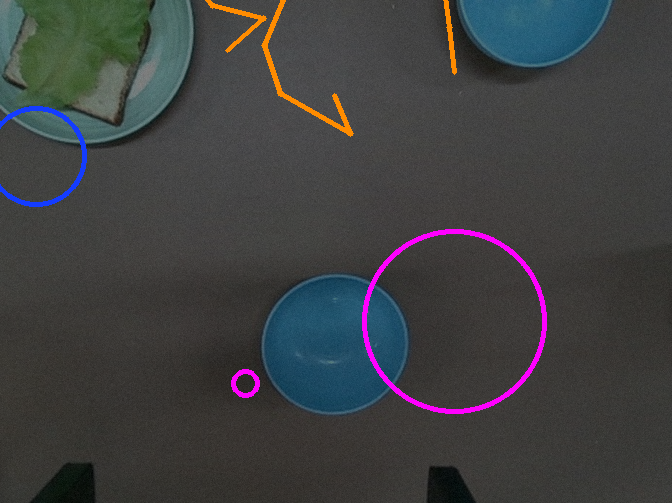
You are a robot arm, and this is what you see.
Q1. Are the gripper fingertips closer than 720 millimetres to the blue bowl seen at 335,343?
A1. Yes

